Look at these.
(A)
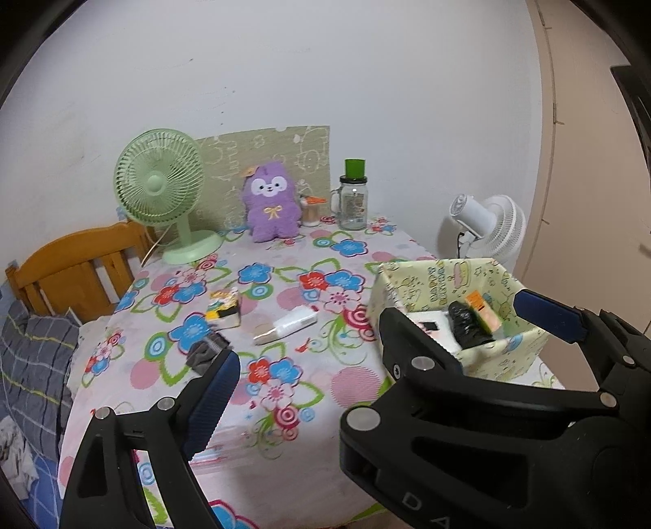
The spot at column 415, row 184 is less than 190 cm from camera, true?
yes
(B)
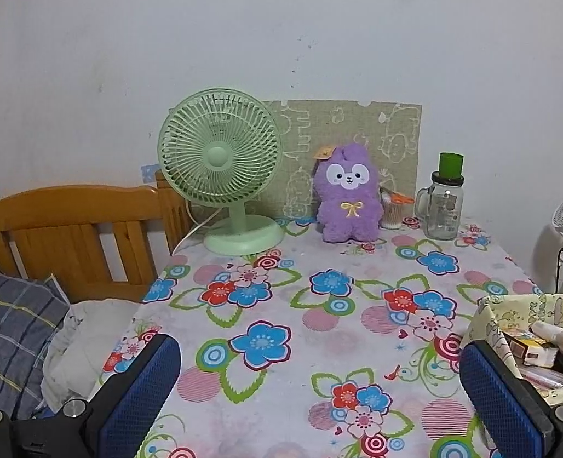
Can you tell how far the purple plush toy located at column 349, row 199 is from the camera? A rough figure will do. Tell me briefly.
Depth: 68 cm.
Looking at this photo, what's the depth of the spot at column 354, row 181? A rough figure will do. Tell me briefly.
I'd estimate 69 cm.
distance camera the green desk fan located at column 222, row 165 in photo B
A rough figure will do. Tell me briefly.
The depth is 55 cm.
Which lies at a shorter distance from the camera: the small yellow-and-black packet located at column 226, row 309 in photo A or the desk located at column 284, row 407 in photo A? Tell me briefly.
The desk is closest.
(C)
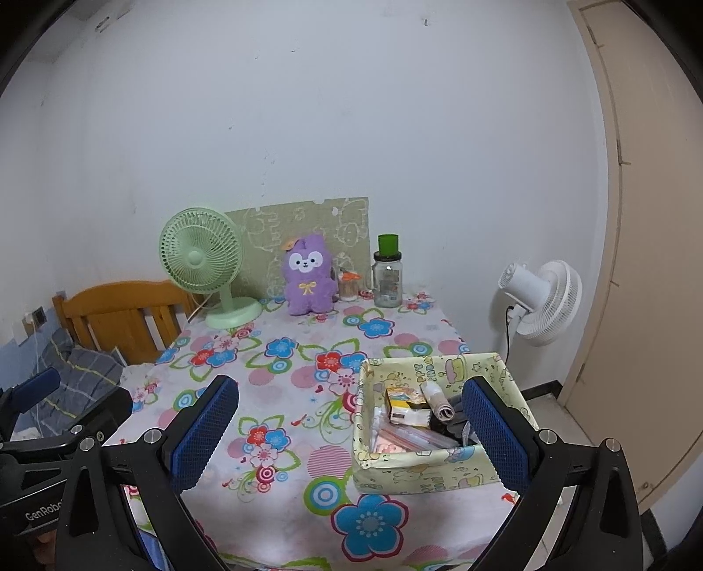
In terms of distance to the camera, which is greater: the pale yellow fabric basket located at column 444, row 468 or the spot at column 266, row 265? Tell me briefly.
That's the spot at column 266, row 265.
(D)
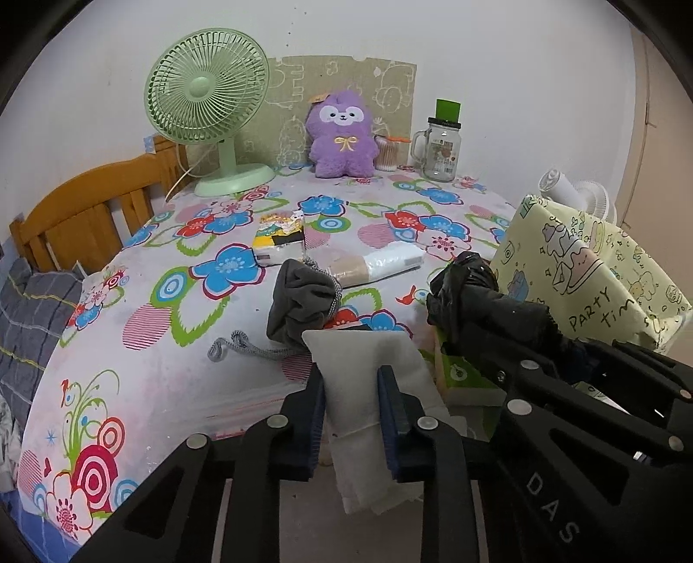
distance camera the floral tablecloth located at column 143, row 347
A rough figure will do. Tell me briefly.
17 cm, roughly.
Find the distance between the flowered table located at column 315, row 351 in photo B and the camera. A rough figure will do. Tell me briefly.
It's 41 cm away.
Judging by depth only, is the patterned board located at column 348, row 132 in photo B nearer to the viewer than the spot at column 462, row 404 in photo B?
no
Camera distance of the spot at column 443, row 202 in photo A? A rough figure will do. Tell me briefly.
I'd say 84 cm.
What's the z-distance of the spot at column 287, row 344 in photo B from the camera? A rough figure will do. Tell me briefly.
Its depth is about 43 cm.
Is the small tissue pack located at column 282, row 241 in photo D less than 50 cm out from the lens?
yes
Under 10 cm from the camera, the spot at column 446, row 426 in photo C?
no
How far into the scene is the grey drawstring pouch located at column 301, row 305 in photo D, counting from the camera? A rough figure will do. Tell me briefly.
I'd estimate 15 cm.
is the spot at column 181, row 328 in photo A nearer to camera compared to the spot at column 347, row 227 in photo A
yes
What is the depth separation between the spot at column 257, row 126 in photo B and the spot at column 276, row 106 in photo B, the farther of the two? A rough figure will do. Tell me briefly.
The gap is 19 cm.
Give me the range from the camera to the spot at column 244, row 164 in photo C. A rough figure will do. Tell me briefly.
66 cm or so.
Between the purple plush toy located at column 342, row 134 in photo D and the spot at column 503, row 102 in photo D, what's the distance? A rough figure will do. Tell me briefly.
Around 50 cm.
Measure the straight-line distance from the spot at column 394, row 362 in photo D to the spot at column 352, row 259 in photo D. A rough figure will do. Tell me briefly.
I get 12 cm.
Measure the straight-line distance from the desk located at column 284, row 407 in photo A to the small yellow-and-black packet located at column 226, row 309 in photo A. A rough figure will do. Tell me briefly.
roughly 18 cm
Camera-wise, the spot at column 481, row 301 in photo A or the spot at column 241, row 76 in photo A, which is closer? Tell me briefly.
The spot at column 481, row 301 in photo A is nearer the lens.
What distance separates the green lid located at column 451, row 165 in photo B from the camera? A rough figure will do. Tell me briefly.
Somewhere near 62 cm.
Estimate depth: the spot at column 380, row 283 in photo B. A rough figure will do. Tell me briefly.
About 55 cm from the camera.
